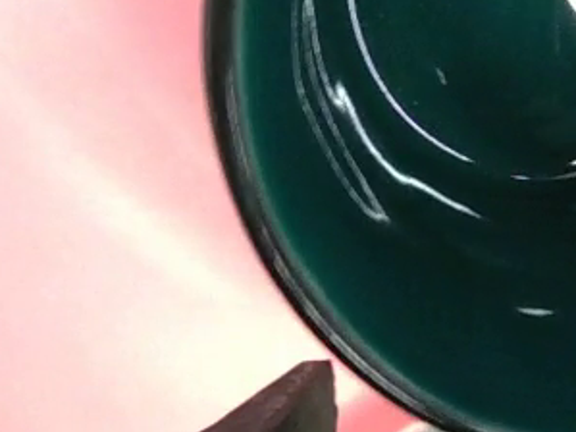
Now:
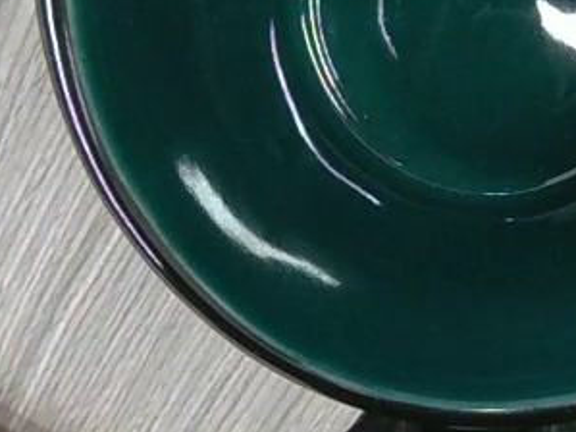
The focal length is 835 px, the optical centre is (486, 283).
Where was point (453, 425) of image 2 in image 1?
on the gripper
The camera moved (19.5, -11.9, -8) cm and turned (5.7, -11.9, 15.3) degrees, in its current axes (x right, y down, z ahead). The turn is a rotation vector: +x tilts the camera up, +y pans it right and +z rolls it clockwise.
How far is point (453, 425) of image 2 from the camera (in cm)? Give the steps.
Match in image 1: it moves with the camera, so can't triangulate
Depth ≈ 10.6 cm
